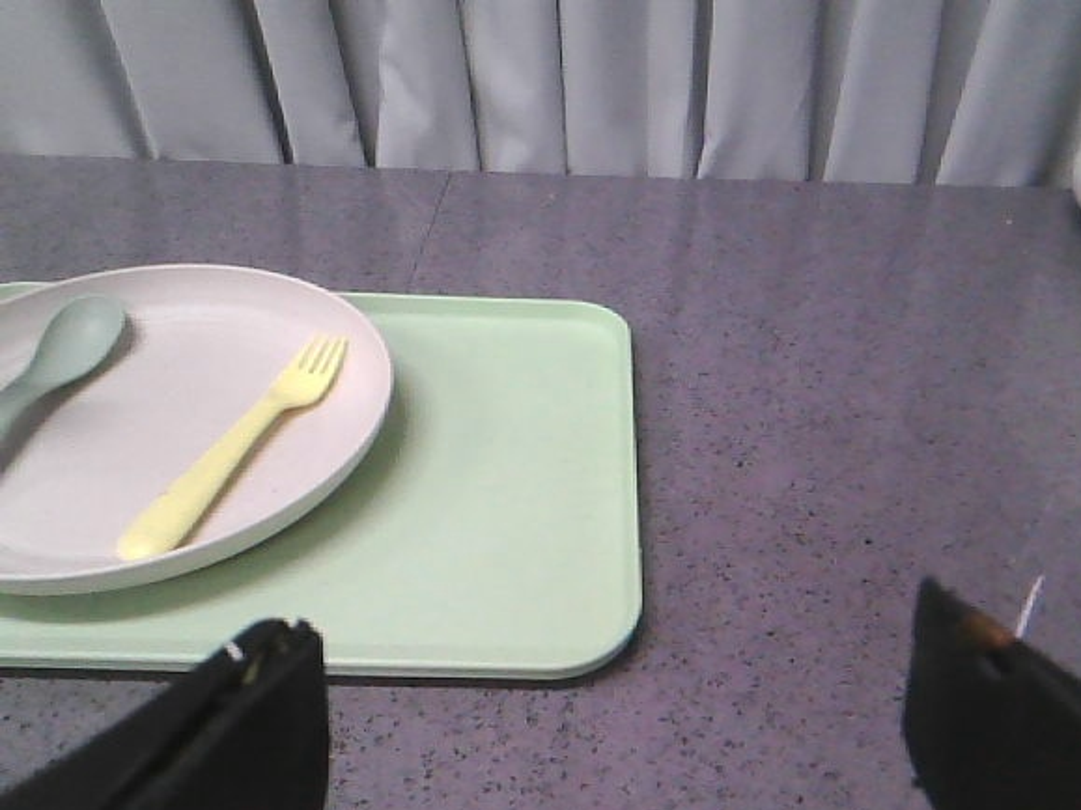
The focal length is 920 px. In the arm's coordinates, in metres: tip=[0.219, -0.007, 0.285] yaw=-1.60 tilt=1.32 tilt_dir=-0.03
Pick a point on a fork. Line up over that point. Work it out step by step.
Fork: at (168, 521)
Where the gripper would land: below the image
Error right in the image ≈ -0.182 m
Error up in the image ≈ 0.216 m
Image right, in the arm's axes = (cos(yaw), sin(yaw)) = (cos(-1.60), sin(-1.60)) = (-0.029, -1.000)
Image up, in the arm's axes = (-sin(yaw), cos(yaw)) = (1.000, -0.029)
Move = error right × image right + error up × image up = -0.182 × (-0.029, -1.000) + 0.216 × (1.000, -0.029) = (0.221, 0.176) m
New position = tip + move = (0.219, -0.007) + (0.221, 0.176) = (0.440, 0.169) m
Length of the move = √(0.221² + 0.176²) = 0.283 m
Lined up already (within 0.02 m)? 0.283 ≥ 0.02, so no
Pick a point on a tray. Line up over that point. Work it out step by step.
Tray: at (475, 551)
Where the gripper would land: below the image
Error right in the image ≈ -0.055 m
Error up in the image ≈ 0.203 m
Image right, in the arm's axes = (cos(yaw), sin(yaw)) = (cos(-1.60), sin(-1.60)) = (-0.029, -1.000)
Image up, in the arm's axes = (-sin(yaw), cos(yaw)) = (1.000, -0.029)
Move = error right × image right + error up × image up = -0.055 × (-0.029, -1.000) + 0.203 × (1.000, -0.029) = (0.205, 0.049) m
New position = tip + move = (0.219, -0.007) + (0.205, 0.049) = (0.424, 0.042) m
Length of the move = √(0.205² + 0.049²) = 0.211 m
Lined up already (within 0.02 m)? 0.211 ≥ 0.02, so no
